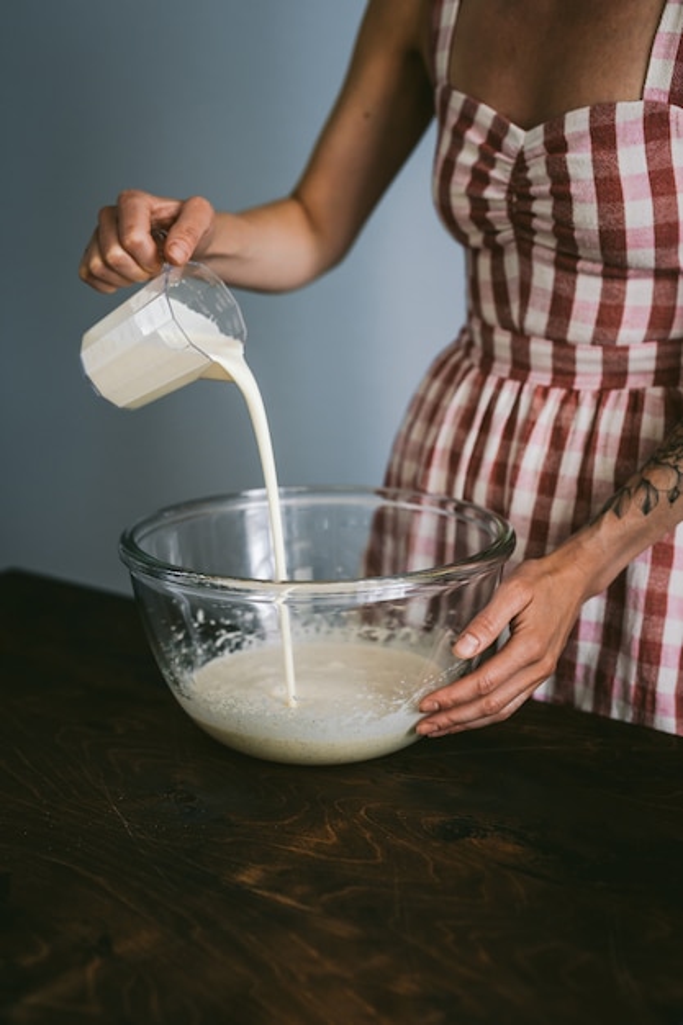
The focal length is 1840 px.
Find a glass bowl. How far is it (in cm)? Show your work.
Position in the image: (313, 619)
Endpoints: (146, 629), (493, 590)
Apparent size = sqrt((493 - 146)^2 + (629 - 590)^2) = 349 px
True size: about 22.0 cm
Distance = focal length * true size / apparent size = 1840 * 22.0 / 349 = 116.0 cm
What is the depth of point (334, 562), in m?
1.321
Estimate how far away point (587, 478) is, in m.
1.310
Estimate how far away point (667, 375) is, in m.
1.289
